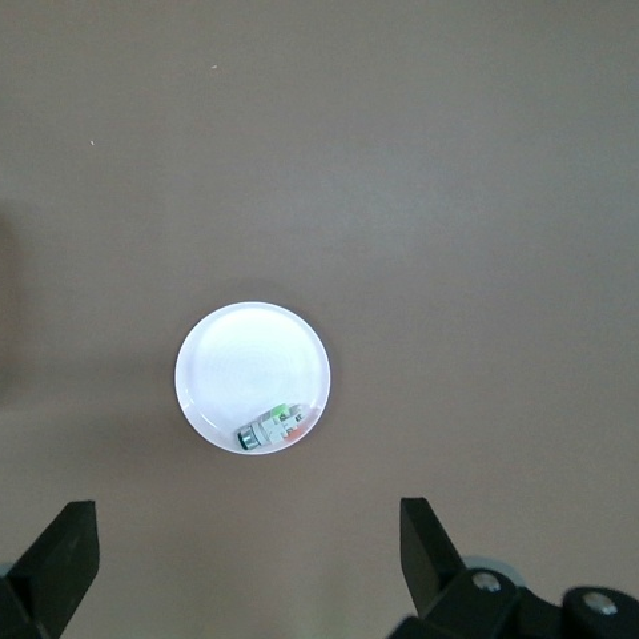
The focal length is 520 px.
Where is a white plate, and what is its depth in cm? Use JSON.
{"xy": [254, 377], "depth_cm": 62.4}
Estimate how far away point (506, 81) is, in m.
0.59
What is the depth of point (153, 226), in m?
0.61
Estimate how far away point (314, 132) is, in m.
0.60
